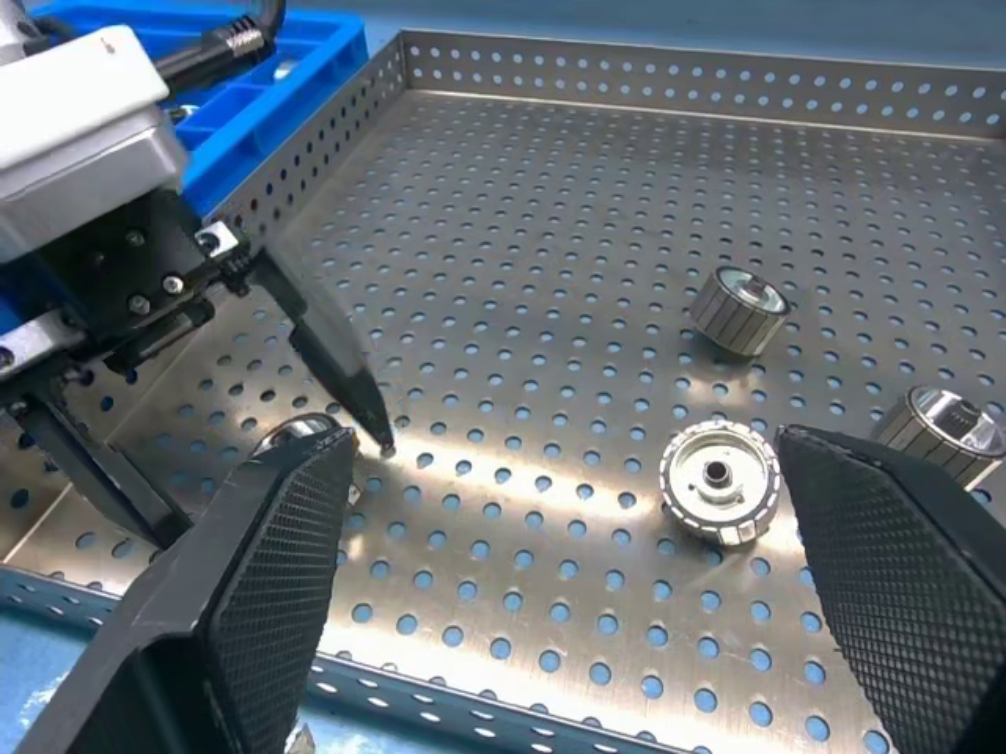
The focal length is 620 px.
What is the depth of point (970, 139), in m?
0.396
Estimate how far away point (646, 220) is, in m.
0.341
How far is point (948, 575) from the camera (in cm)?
6.5
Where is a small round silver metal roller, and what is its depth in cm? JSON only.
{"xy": [720, 479], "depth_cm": 19.9}
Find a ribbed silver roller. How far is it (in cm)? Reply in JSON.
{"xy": [934, 424], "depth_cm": 21.1}
